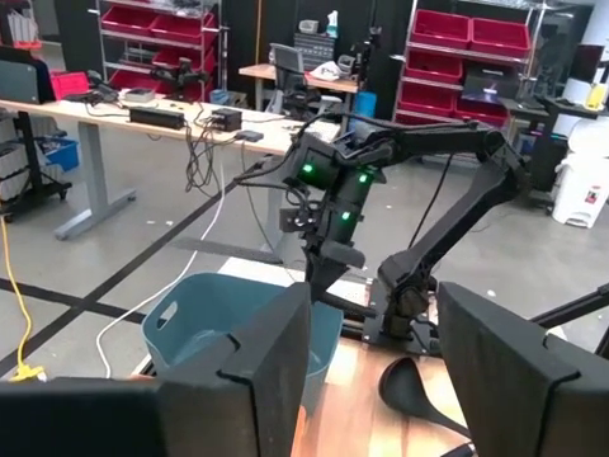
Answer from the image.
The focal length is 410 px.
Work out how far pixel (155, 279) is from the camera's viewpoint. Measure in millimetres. 2360 millimetres
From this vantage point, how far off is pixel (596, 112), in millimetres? 3251 millimetres
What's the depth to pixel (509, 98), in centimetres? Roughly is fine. 375 centimetres
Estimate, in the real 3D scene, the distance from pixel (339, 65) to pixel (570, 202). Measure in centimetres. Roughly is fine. 279 centimetres
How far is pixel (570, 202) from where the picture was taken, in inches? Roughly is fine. 134 inches
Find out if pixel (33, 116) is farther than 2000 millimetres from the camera Yes
